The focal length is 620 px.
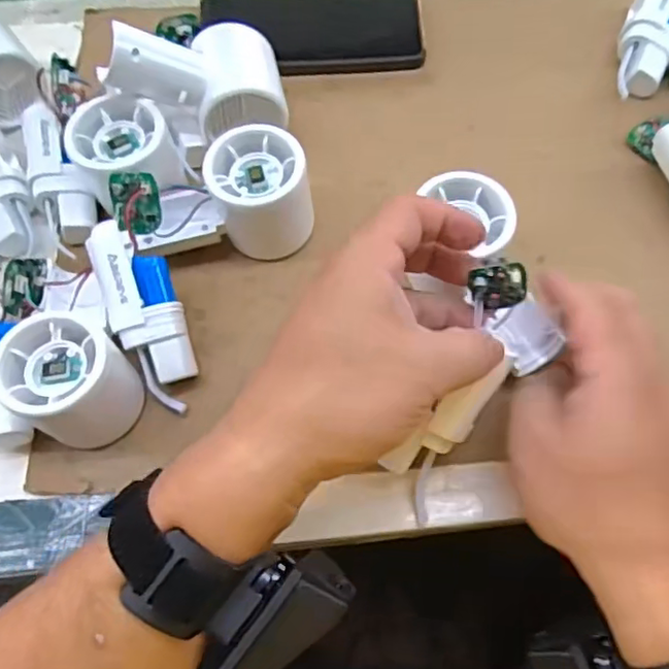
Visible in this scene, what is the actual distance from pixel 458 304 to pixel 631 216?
0.549 ft

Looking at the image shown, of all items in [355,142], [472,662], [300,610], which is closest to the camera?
[300,610]

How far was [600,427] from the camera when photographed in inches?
10.11

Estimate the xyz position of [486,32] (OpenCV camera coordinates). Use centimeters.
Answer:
(11.3, -22.2, 47.9)

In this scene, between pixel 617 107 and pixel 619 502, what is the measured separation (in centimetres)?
30.5

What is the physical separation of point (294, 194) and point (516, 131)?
17.5 cm

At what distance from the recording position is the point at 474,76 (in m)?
0.464

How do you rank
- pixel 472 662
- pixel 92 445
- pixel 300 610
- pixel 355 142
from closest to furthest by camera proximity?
pixel 300 610 → pixel 92 445 → pixel 472 662 → pixel 355 142

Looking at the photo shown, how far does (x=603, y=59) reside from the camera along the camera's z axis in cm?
45.4

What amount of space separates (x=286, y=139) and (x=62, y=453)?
21.7cm

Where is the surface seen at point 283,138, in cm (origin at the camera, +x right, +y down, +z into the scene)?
(-2.8, -11.1, 37.5)

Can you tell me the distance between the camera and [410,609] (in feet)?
1.296

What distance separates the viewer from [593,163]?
0.424 metres

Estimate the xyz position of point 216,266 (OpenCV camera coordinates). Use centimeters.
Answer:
(-7.3, -4.2, 40.6)

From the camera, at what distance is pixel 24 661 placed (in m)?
0.223

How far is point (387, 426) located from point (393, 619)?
224 mm

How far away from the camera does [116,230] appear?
0.357 metres

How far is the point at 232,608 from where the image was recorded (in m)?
0.251

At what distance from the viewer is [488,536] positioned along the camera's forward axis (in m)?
0.409

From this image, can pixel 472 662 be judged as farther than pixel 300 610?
Yes

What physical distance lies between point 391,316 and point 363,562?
22.8 centimetres

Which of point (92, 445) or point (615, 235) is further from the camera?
point (615, 235)

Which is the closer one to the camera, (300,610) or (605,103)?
(300,610)
